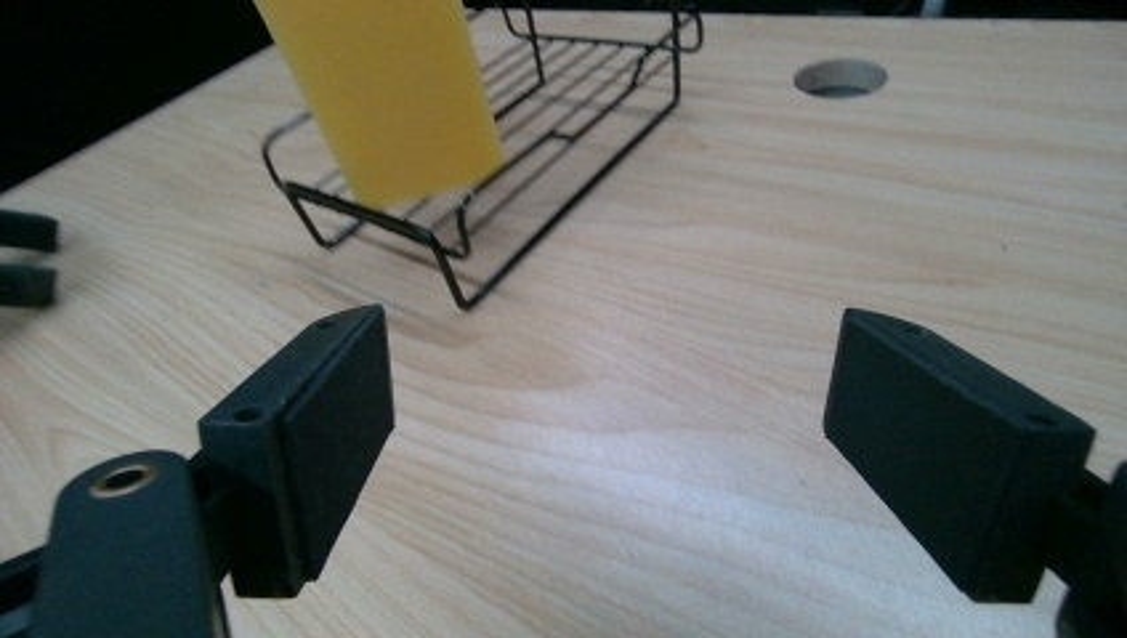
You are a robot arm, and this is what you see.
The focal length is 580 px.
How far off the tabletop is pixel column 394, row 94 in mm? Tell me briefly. Relative to the tabletop, the height of pixel column 394, row 94 is 85 mm.
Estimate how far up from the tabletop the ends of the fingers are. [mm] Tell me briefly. To bring its tips level with the tabletop, the hand must descend 86 mm.
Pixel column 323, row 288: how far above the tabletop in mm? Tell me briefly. Measured up from the tabletop, pixel column 323, row 288 is at 0 mm.
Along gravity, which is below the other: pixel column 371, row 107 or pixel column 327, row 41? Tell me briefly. The one that's lower is pixel column 371, row 107.
